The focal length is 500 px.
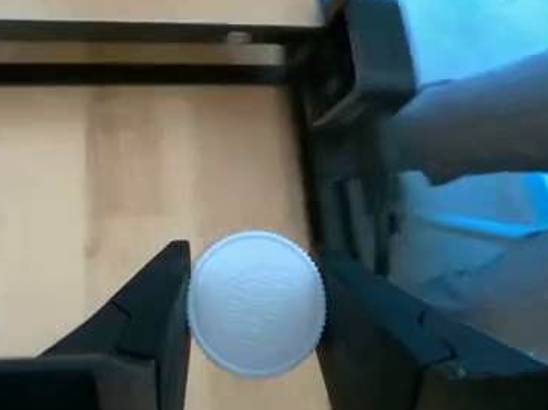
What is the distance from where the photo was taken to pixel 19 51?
0.672ft

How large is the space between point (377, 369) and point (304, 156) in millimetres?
165

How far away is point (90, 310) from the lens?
189mm

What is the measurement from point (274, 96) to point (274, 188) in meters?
0.05

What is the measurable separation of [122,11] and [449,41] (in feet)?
4.31

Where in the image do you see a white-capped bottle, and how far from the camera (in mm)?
[258,301], 90 mm

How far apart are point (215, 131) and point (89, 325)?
0.17 meters

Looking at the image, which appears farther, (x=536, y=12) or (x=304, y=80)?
(x=536, y=12)

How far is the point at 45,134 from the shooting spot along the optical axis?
0.20 m

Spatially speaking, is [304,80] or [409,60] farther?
[304,80]

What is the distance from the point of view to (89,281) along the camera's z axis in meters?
0.19

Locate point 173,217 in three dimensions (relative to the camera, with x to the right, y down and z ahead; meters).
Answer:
(-0.044, 0.005, 0.209)

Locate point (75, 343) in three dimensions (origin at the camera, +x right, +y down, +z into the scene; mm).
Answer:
(-26, 18, 61)

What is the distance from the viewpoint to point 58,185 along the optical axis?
19.8 cm

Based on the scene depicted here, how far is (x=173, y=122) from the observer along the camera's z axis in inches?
8.70

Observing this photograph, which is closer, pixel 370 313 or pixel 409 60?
pixel 370 313

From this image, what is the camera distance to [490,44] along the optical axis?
137.5 centimetres

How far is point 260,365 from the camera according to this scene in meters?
0.09
